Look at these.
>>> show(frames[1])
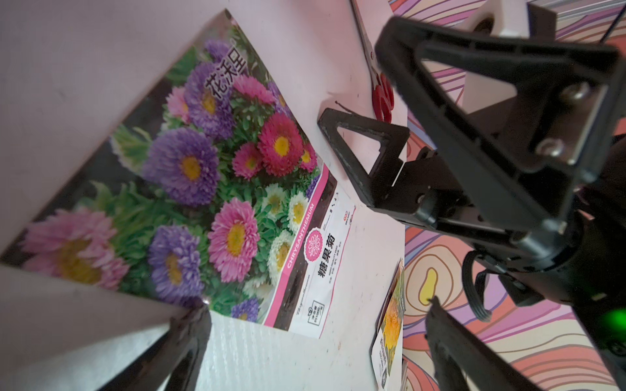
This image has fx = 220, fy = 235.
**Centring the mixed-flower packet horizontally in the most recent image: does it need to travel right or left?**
right

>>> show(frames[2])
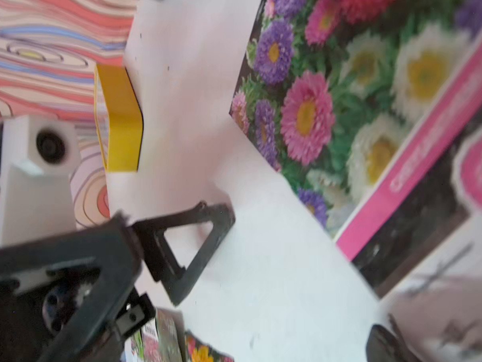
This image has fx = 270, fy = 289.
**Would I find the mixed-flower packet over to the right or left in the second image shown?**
right

